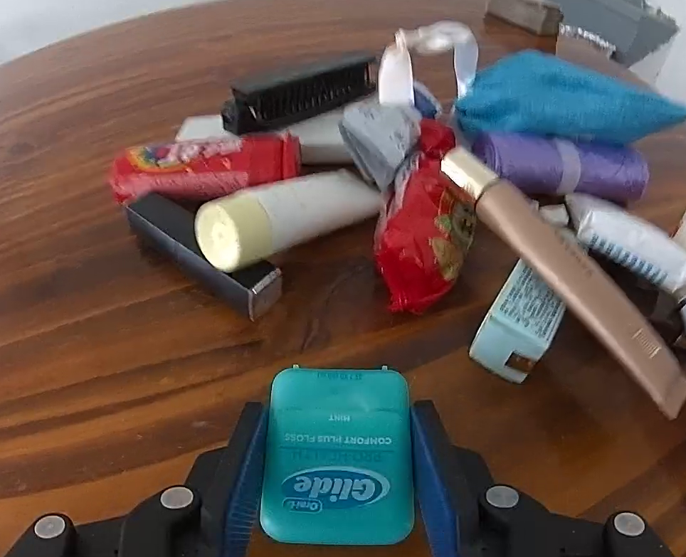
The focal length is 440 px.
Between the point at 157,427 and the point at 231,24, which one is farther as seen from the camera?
the point at 231,24

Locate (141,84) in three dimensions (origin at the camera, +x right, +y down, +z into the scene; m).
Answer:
(-0.166, -0.165, 0.312)

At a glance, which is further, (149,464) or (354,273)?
(354,273)

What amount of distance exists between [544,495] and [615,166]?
0.594 ft

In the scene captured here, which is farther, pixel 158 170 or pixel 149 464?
pixel 158 170

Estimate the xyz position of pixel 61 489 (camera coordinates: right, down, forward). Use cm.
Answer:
(-9.4, 6.9, 11.1)

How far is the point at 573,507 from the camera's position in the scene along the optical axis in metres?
0.114

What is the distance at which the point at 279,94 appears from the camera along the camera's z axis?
0.207m

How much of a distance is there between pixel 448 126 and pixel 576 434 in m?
0.175

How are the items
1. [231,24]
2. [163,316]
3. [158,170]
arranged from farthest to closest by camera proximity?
[231,24], [158,170], [163,316]

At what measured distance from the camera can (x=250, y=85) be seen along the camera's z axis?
0.662 ft

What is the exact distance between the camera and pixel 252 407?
0.369 feet

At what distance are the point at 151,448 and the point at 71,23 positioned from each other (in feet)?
6.141

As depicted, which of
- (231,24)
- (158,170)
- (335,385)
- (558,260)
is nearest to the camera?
(335,385)

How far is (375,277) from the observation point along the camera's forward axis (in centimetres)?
17.7

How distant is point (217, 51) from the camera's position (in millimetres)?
356

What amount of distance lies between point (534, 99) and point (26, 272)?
269 mm

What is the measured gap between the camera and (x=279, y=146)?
0.623 feet

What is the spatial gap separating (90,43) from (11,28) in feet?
4.714

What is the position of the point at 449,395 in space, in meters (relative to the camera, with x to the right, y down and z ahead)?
(0.037, 0.040, 0.143)

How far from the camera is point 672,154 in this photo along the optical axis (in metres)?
0.285

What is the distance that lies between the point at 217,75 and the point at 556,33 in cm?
46.9

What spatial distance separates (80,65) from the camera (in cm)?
36.8
